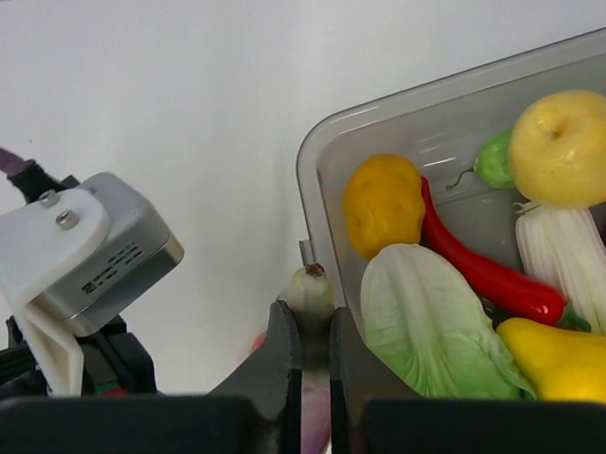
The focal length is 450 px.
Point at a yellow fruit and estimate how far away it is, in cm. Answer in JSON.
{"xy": [575, 146], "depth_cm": 25.6}
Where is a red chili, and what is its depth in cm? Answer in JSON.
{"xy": [530, 299], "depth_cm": 31.3}
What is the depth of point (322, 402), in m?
0.14
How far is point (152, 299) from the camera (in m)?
0.44
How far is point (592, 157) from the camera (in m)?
0.26
